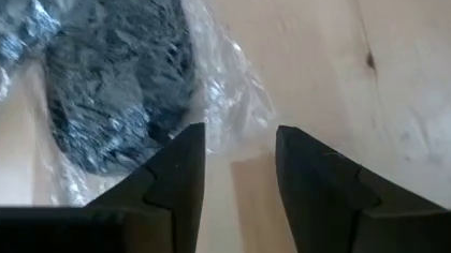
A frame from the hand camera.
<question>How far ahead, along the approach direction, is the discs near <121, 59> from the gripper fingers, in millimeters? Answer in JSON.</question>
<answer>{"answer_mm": 37}</answer>
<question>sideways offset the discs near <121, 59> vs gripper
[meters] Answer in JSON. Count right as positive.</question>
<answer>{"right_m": -0.044}</answer>
